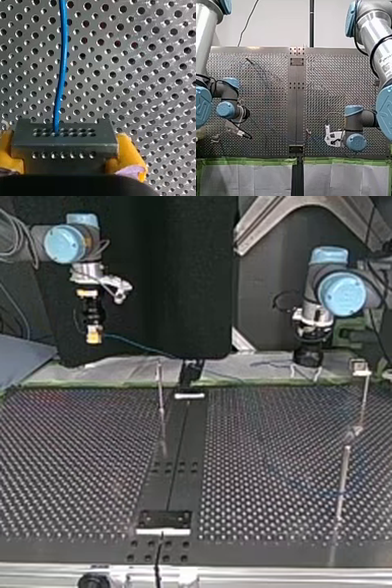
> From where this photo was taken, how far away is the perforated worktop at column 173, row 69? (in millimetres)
approximately 384 millimeters
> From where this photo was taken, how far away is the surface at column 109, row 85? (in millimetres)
approximately 396 millimeters
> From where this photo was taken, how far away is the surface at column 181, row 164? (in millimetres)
approximately 449 millimeters
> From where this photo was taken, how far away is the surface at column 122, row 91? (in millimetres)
approximately 399 millimeters
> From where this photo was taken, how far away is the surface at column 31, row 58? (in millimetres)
approximately 380 millimeters
